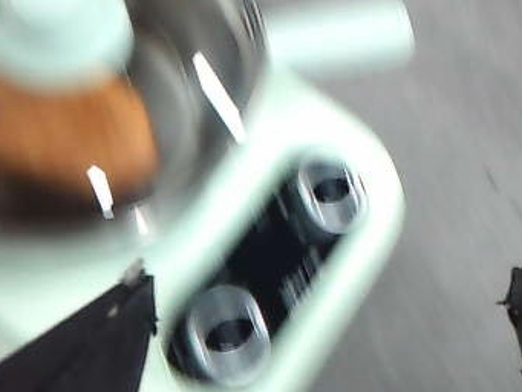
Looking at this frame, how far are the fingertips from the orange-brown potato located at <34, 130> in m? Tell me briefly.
Close to 0.164 m.
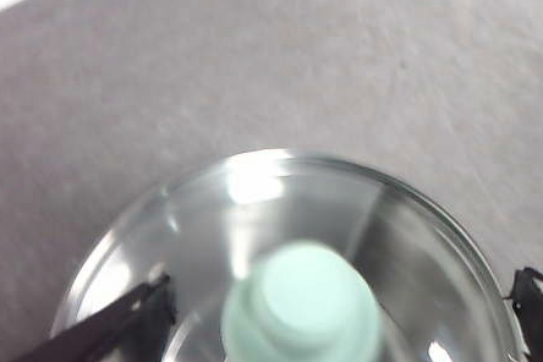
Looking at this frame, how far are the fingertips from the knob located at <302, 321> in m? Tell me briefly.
Close to 0.036 m.
